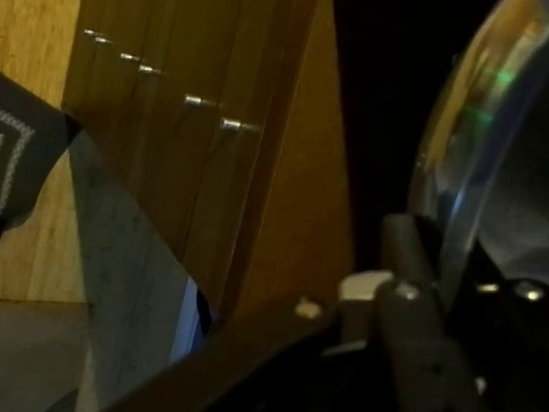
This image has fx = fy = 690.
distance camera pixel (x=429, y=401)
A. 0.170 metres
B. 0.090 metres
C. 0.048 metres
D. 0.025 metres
B
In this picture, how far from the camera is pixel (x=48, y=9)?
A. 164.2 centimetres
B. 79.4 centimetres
A
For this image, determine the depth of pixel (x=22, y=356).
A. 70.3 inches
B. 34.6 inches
A
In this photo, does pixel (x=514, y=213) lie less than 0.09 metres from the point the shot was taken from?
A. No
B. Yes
A
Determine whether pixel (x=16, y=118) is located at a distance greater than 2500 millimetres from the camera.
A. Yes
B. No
B
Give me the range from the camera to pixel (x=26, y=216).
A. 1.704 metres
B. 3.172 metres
A
